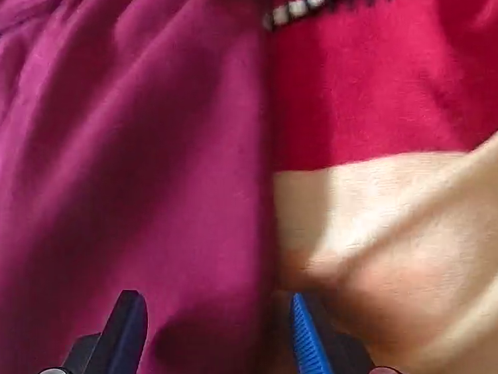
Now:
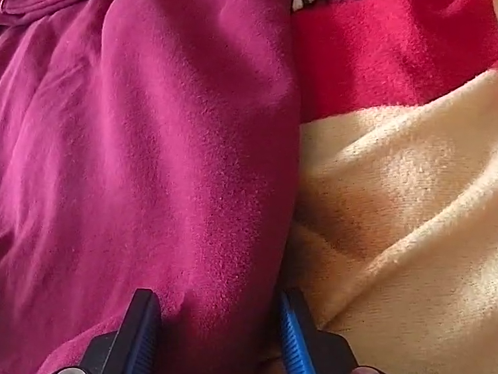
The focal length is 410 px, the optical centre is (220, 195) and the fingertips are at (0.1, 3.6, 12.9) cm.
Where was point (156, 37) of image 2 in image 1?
[131, 52]
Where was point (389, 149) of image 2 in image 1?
[427, 214]
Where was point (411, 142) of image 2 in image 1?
[452, 203]
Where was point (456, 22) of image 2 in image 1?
[489, 37]
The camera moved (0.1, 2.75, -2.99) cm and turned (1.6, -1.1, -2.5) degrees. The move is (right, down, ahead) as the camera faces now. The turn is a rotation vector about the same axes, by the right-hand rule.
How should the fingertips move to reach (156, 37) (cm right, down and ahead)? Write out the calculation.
In image 1: (131, 52)
Lens distortion: too large to triangulate
Depth by eye ≈ 20.5 cm
Right of the camera ≈ -3.4 cm
Down from the camera ≈ -8.4 cm
Offset = (right, down, depth) - fingertips = (-3.4, -8.4, 20.5) - (0.1, 3.6, 12.9) = (-3.5, -12.0, 7.6) cm
Between the fingers? no
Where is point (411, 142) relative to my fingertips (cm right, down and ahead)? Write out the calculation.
In image 1: (452, 203)
Lens distortion: too large to triangulate
Depth by eye ≈ 13.3 cm
Right of the camera ≈ 6.8 cm
Down from the camera ≈ -1.9 cm
Offset = (right, down, depth) - fingertips = (6.8, -1.9, 13.3) - (0.1, 3.6, 12.9) = (6.7, -5.5, 0.4) cm
Between the fingers? no
